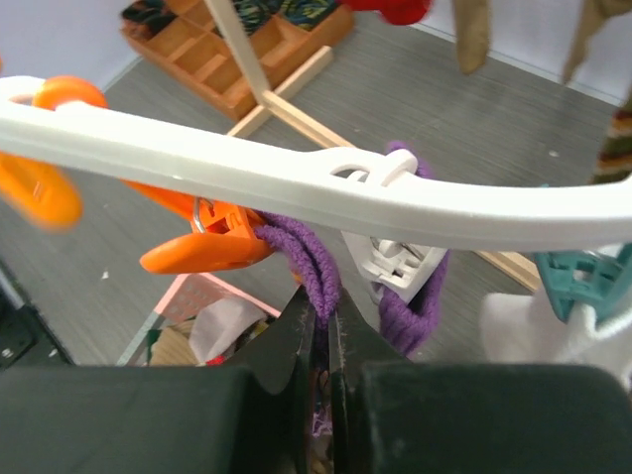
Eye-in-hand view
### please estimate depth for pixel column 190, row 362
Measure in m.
0.400 meters.

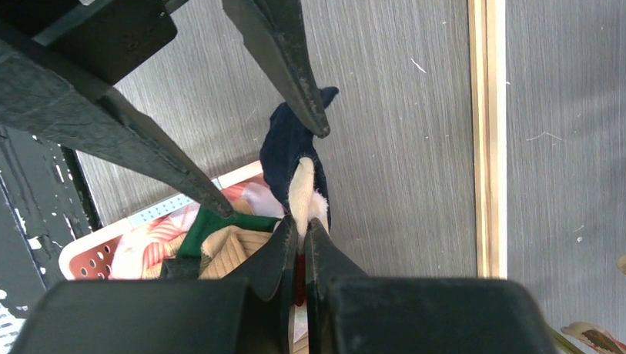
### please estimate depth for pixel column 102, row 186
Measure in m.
0.332 meters.

